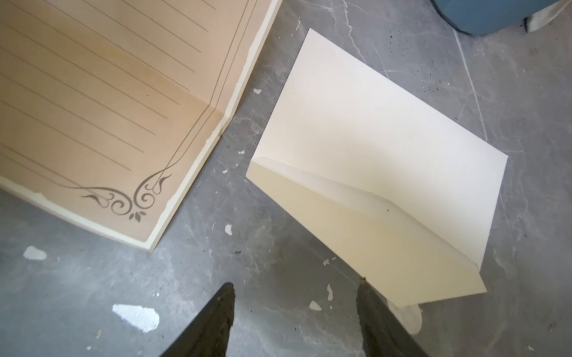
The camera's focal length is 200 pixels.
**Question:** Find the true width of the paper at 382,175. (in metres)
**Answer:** 0.152 m

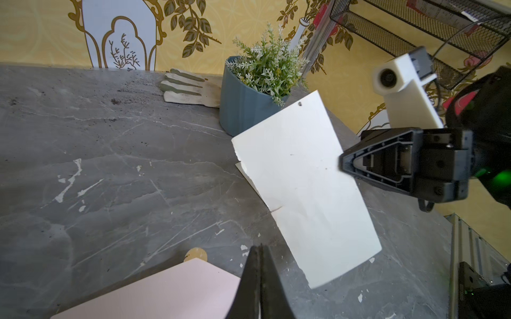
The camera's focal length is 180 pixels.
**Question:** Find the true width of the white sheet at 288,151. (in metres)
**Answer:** 0.084 m

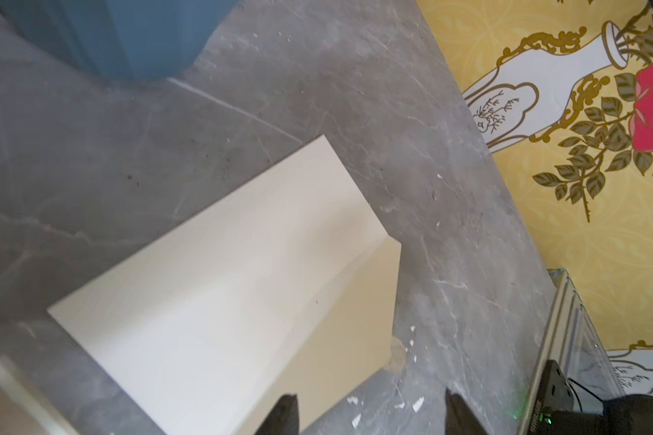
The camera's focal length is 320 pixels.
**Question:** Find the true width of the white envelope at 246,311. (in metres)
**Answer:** 0.151 m

